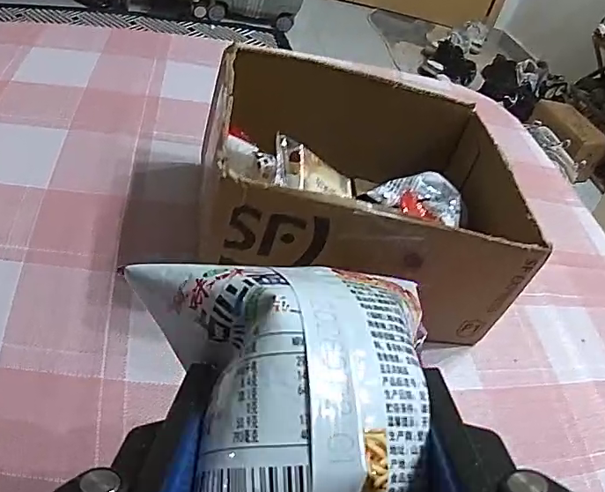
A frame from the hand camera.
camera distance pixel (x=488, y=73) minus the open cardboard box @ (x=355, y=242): 234.6 centimeters
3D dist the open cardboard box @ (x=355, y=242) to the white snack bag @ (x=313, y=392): 26.8 centimeters
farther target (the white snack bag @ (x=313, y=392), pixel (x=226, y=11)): pixel (x=226, y=11)
